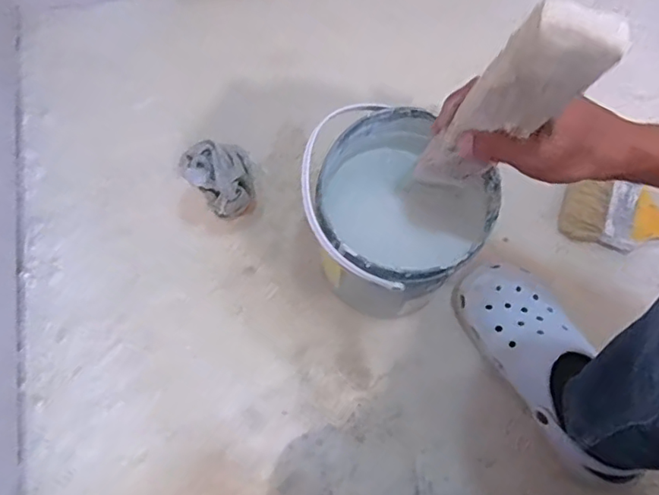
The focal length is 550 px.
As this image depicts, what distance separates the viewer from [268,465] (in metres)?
0.62

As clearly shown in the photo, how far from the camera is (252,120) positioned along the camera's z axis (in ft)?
2.59

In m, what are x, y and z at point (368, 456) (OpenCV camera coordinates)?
(0.045, 0.239, 0.629)

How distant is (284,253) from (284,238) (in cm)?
2.1

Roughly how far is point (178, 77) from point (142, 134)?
4.03 inches

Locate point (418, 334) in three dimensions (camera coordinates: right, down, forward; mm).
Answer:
(110, 107, 679)

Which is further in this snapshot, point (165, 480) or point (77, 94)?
point (77, 94)

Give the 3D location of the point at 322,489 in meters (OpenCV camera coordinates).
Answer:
(-0.008, 0.268, 0.610)

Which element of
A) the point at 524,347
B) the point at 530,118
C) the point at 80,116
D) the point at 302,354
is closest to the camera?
the point at 530,118

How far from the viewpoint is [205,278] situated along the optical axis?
701 millimetres

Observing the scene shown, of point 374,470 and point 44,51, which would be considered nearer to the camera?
point 374,470

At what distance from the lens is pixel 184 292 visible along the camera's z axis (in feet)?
2.27

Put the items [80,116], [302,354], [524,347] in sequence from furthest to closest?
[80,116]
[302,354]
[524,347]

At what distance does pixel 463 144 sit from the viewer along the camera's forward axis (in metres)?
0.42

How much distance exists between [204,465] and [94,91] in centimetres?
53.6

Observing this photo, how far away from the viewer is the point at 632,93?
0.79 metres

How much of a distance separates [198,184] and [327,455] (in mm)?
339

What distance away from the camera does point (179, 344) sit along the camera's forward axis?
662 millimetres

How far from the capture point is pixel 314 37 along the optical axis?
32.58 inches

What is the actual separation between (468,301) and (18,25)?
0.73 meters

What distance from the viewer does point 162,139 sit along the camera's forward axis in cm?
77.0

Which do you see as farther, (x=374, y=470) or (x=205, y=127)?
(x=205, y=127)

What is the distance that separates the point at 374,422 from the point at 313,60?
20.61 inches
